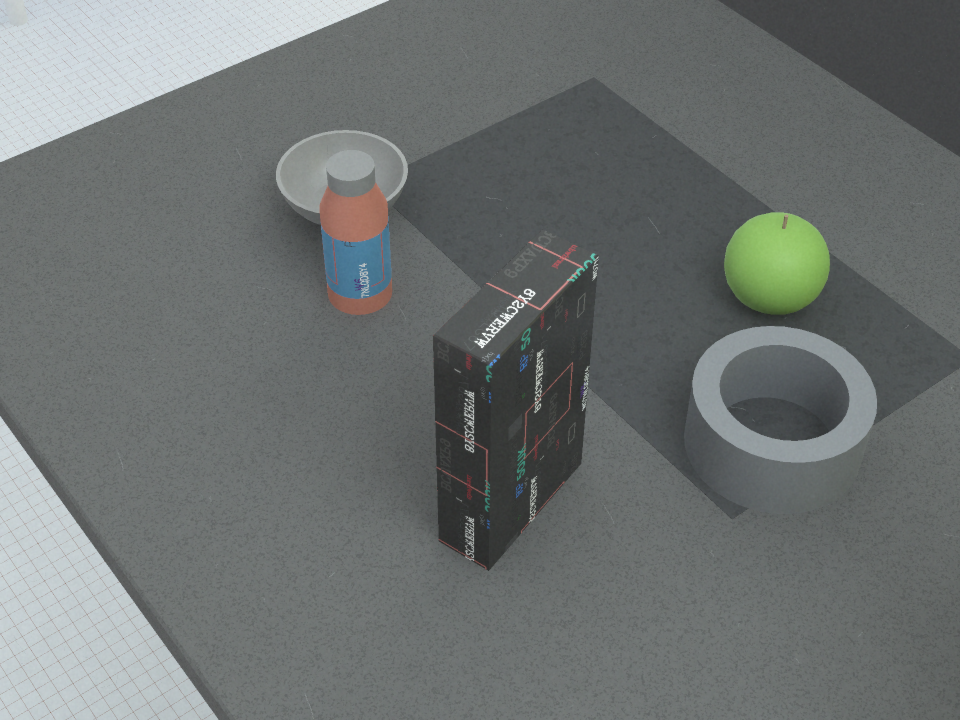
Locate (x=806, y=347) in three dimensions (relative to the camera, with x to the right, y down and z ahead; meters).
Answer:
(0.198, -0.008, 0.898)

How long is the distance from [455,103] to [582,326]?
39.5 cm

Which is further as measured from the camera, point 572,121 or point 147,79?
point 147,79

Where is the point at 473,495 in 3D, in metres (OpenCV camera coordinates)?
(-0.004, 0.073, 0.802)

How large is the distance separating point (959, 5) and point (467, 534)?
28.29 inches

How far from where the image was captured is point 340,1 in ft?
7.594

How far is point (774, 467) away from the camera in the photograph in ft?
2.762

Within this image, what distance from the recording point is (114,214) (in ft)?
3.449

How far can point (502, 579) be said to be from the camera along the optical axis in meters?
0.840

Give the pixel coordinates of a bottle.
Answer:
(355, 235)

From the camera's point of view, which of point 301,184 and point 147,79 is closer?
point 301,184

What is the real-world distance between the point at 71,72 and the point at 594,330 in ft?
4.747

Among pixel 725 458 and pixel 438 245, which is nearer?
pixel 725 458

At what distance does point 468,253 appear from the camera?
1024 millimetres

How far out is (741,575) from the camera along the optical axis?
0.842 metres

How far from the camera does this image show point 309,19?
2281mm

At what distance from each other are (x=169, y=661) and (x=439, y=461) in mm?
802

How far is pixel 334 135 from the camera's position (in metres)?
1.064
